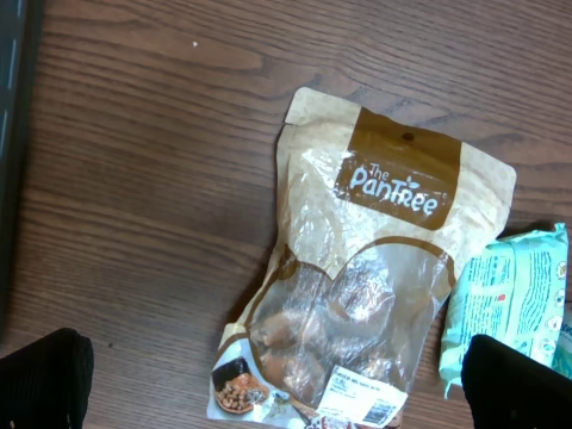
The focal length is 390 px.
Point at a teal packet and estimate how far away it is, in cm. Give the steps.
Position in the image: (508, 293)
Edges: (449, 304), (561, 315)
Apparent span = sqrt((561 - 449)**2 + (315 - 304)**2) = 113 px
Real span ~ 7.6 cm
Depth = focal length * real span / apparent span = 390 * 7.6 / 113 = 26.2 cm
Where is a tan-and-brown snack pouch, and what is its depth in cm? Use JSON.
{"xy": [395, 196], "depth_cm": 23.2}
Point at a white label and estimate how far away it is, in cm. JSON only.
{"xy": [362, 400], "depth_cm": 24.8}
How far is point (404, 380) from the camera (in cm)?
24.5
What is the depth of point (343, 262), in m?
0.24
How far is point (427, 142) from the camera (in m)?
0.24
